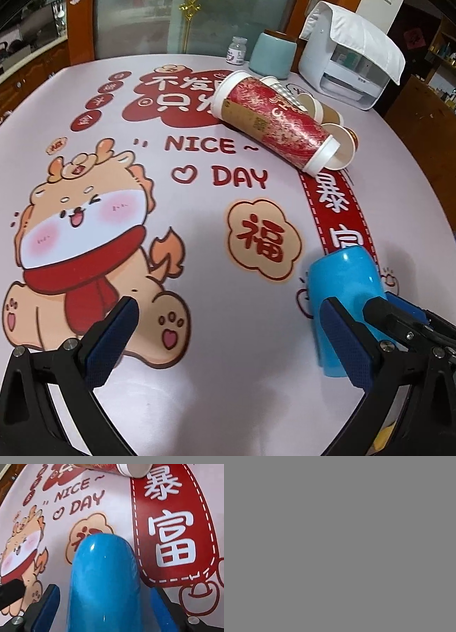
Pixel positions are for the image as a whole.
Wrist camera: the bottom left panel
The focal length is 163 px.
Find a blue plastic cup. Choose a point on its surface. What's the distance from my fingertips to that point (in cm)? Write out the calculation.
Where the fingertips would meet: pixel (106, 592), depth ≈ 12.9 cm
Blue plastic cup: pixel (104, 602), depth ≈ 10.4 cm
Ahead = object depth - fingertip depth = 10.4 - 12.9 = -2.5 cm
Right of the fingertips ≈ -0.1 cm
Down from the fingertips ≈ 0.0 cm
Straight-line distance = √(ahead² + right² + down²) = √((-2.5)² + (-0.1)² + 0.0²) = 2.5 cm
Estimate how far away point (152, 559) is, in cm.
17.1
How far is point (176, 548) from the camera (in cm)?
16.1
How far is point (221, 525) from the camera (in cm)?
14.2
